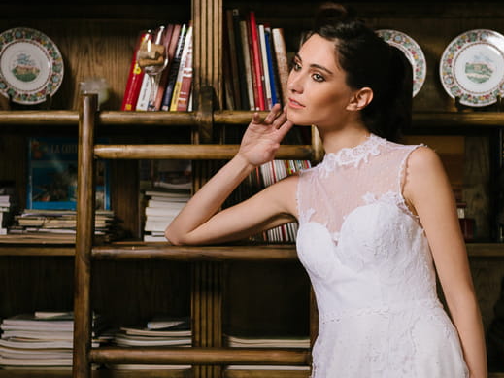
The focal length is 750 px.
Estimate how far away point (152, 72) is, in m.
2.047
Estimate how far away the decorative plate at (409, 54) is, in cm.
222.7
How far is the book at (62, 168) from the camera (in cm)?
231.2
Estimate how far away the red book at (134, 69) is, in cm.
211.9
